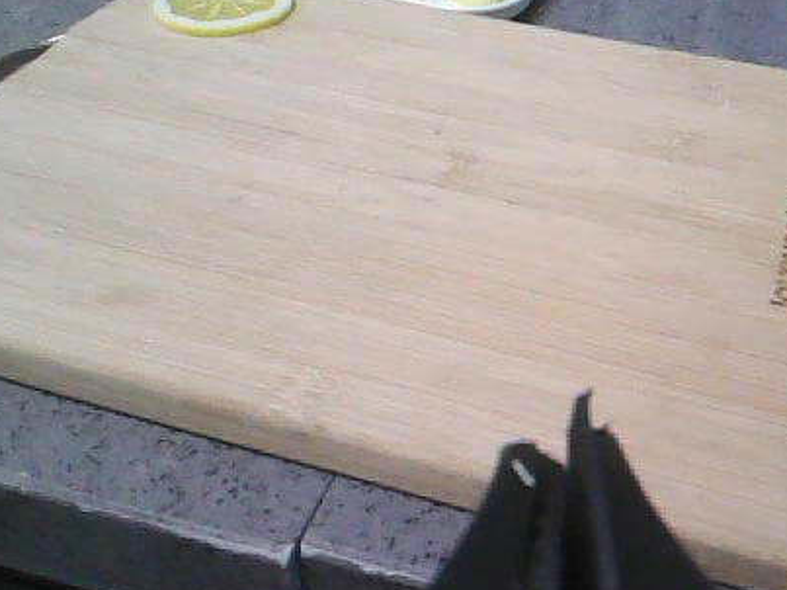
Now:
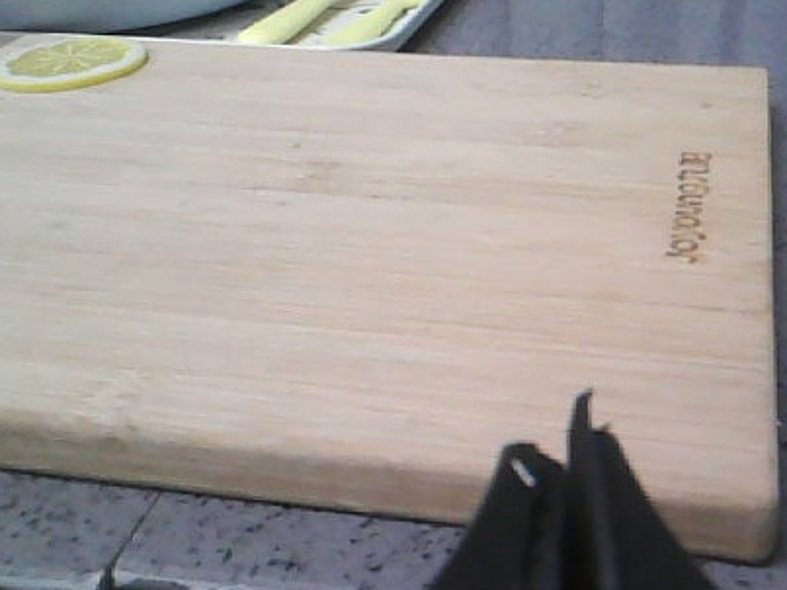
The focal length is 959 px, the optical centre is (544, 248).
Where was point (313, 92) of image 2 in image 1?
[449, 66]
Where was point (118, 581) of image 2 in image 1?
[304, 553]
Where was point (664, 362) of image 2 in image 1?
[763, 420]
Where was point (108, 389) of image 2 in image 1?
[295, 384]
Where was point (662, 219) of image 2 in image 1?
[770, 261]
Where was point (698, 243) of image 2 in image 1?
out of view
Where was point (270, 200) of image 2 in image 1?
[417, 194]
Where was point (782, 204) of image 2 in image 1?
out of view
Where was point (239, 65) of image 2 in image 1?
[380, 23]
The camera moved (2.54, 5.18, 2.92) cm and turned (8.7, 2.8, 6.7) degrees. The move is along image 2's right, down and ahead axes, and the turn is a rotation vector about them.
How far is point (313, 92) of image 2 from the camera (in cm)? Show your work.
In image 1: (449, 66)
Lens distortion: small
With the camera's turn undone = (449, 66) rotated by (-8.7, -2.8, -6.7) degrees = (391, 228)
Shift in y = 228 - 92 = 136 px
Pixels from centre = 228 - 248 = -20 px
Depth = (focal length · move down - pixels from centre · move ahead) / shift = (959 · 5.18 - (-20) · 2.92) / 136 = (4967.62 - (-58.4)) / 136 = 5026.02 / 136 = 37.0 cm
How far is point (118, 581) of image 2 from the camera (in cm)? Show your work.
In image 1: (304, 553)
Lens distortion: small
With the camera's turn undone = (304, 553) rotated by (-8.7, -2.8, -6.7) degrees = (285, 760)
Shift in y = 760 - 581 = 179 px
Pixels from centre = 760 - 248 = 512 px
Depth = (focal length · move down - pixels from centre · move ahead) / shift = (959 · 5.18 - 512 · 2.92) / 179 = (4967.62 - 1495.04) / 179 = 3472.58 / 179 = 19.4 cm
